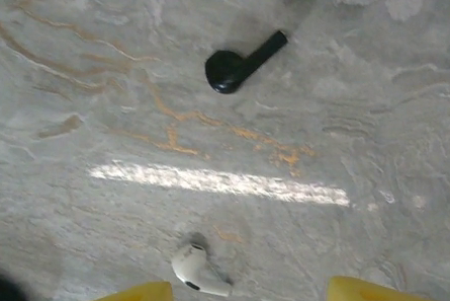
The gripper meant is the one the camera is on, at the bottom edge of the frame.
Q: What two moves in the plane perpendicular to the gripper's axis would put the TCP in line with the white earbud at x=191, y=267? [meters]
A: You'd move 0.025m to the left and 0.052m down.
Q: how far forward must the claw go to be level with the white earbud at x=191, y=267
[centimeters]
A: 6.8cm or so.
